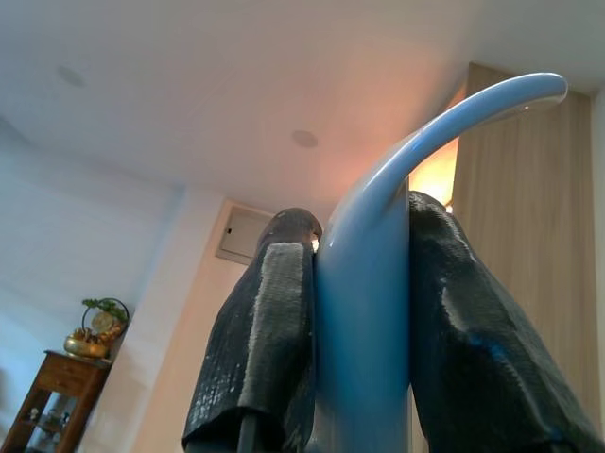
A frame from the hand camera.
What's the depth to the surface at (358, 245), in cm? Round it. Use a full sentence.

Looking through the camera, the surface at (358, 245) is about 7 cm away.

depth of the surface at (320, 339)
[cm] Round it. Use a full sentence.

The camera sees the surface at (320, 339) at a depth of 7 cm.

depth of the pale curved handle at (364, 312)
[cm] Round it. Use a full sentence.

The pale curved handle at (364, 312) sits 7 cm from the camera.

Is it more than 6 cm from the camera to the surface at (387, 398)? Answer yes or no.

Yes.

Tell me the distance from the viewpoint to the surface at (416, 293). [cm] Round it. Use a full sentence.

The camera is separated from the surface at (416, 293) by 7 cm.

